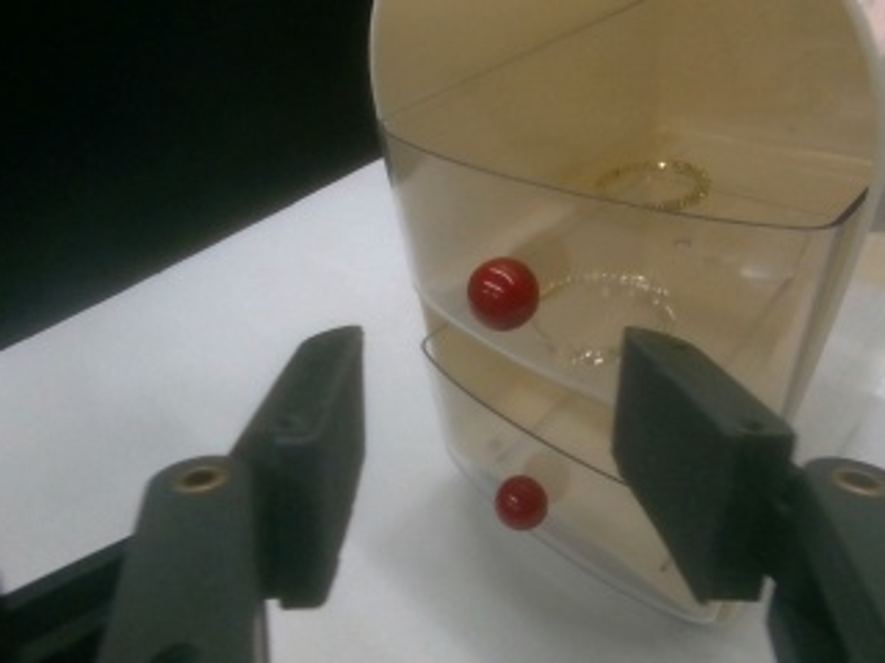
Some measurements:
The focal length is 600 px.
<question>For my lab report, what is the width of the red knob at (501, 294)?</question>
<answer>1.6 centimetres</answer>
